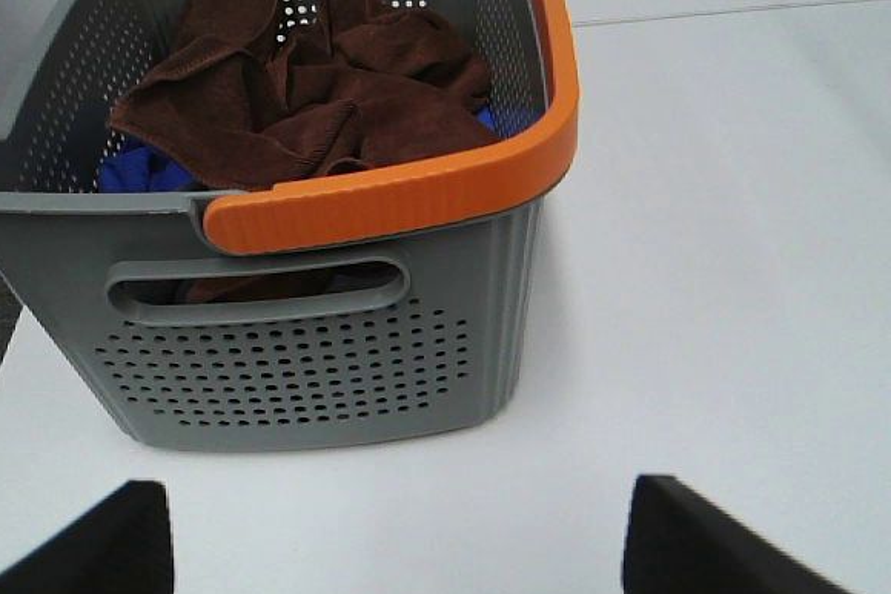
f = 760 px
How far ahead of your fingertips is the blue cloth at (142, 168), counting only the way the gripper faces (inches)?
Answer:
14.4 in
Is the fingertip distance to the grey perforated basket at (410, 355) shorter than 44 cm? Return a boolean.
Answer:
True
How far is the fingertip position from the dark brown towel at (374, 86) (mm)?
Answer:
405 mm
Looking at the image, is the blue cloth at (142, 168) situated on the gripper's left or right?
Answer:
Left
